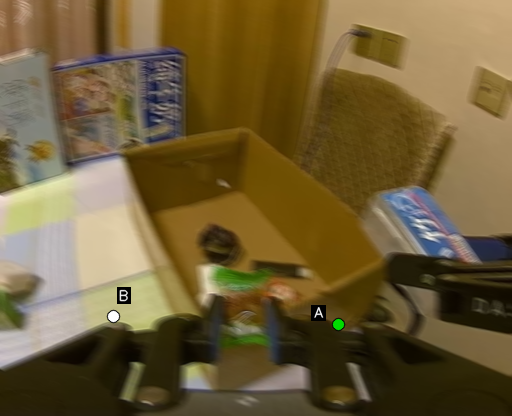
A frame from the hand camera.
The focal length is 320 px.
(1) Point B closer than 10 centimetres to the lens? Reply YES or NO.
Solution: NO
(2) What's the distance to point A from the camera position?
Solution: 33.7 centimetres
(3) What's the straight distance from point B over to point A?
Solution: 27.4 centimetres
